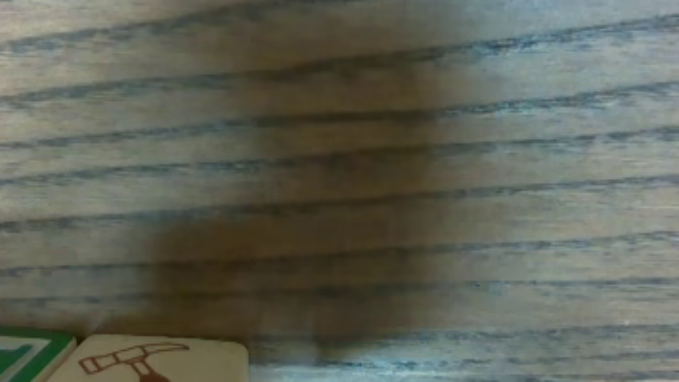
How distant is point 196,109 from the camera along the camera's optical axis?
0.101 m

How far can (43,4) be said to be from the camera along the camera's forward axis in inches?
3.85

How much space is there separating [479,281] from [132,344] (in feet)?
0.201

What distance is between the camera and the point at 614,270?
0.104 metres

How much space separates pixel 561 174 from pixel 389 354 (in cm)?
4.2

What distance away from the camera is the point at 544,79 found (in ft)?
0.322

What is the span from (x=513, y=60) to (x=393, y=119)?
2.0 cm

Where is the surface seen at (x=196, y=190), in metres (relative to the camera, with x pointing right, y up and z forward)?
(-0.024, 0.000, 0.103)

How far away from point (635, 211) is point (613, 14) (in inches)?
1.22

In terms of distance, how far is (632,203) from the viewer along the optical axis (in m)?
0.102

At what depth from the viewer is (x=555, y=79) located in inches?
3.86

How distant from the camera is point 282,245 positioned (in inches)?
4.14

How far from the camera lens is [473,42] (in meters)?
0.097

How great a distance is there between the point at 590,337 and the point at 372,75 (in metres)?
0.058

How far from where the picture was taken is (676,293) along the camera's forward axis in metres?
0.105

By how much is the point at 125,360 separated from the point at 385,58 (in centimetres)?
6.6

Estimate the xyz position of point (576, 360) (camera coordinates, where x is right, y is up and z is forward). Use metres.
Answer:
(0.041, -0.029, 0.108)

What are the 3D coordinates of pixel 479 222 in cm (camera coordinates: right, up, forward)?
(2.3, -0.5, 10.3)
